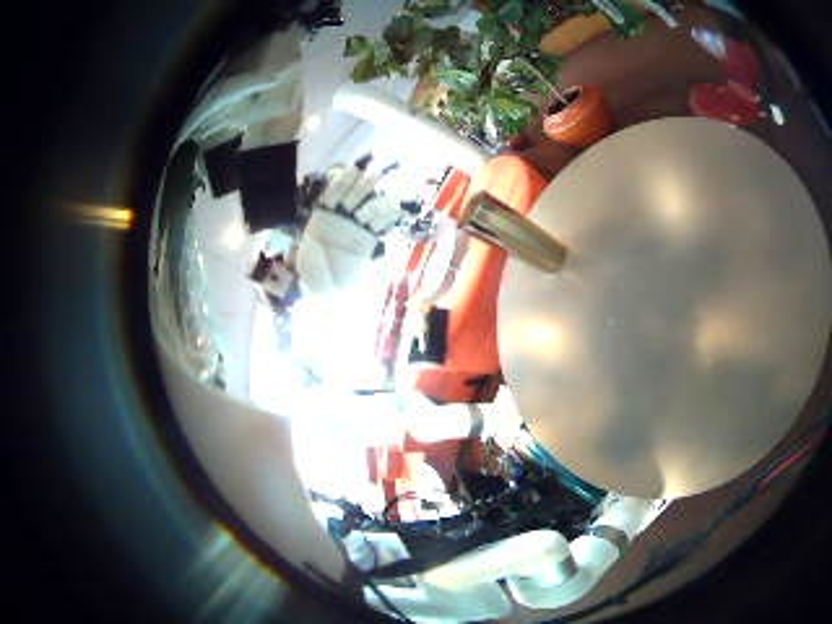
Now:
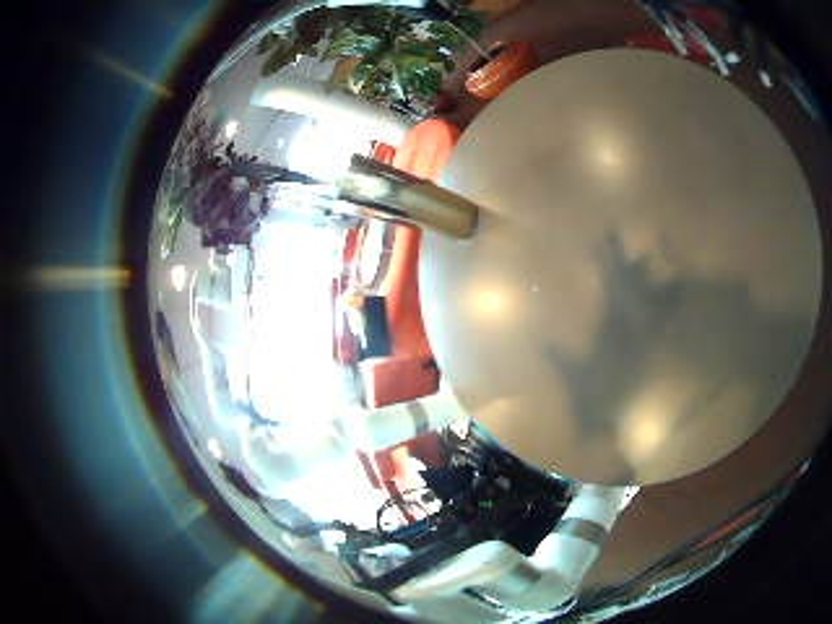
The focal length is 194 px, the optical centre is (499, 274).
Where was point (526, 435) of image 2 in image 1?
[579, 447]
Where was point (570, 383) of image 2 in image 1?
[628, 402]
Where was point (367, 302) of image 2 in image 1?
[433, 312]
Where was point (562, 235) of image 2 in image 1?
[638, 281]
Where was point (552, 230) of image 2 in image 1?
[630, 276]
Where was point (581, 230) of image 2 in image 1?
[653, 279]
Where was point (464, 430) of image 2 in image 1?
[509, 441]
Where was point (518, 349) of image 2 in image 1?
[588, 371]
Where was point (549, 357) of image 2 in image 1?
[614, 379]
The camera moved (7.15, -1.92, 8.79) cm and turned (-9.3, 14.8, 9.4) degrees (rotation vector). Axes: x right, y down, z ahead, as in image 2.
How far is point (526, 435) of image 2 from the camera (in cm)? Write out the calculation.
Match in image 1: (579, 447)
Lens distortion: too large to triangulate
Estimated depth ≈ 28.1 cm
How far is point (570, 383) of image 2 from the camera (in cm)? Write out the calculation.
Match in image 1: (628, 402)
Lens distortion: too large to triangulate
Estimated depth ≈ 25.2 cm
